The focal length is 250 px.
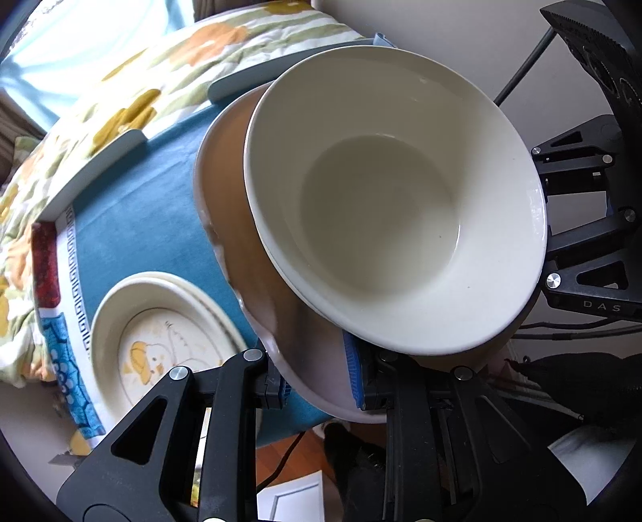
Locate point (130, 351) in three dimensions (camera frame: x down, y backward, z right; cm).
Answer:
(10.7, -17.8, -19.5)

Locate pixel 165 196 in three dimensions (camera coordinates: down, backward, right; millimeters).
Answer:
(-58, -247, -184)

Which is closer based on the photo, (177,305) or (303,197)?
(303,197)

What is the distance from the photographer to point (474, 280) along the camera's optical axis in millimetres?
88

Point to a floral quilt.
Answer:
(120,88)

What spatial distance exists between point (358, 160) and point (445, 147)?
1.95 inches

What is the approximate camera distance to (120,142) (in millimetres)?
239

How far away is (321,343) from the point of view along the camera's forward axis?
8.9cm

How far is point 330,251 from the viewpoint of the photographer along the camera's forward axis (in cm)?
11.3

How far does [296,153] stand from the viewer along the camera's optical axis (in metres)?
0.107

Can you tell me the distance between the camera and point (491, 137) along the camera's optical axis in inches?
3.47

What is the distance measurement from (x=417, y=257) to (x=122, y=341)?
0.907ft

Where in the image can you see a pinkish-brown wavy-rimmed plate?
(224,192)

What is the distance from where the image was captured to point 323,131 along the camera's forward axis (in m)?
0.113

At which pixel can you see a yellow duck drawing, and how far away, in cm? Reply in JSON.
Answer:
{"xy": [160, 341], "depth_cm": 18.5}

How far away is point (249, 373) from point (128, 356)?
0.704 ft

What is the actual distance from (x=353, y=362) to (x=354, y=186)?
0.273 ft

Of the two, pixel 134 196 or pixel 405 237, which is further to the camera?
pixel 134 196

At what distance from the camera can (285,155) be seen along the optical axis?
10.1 cm

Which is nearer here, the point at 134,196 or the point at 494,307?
the point at 494,307

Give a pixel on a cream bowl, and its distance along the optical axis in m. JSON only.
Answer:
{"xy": [393, 217], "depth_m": 0.120}
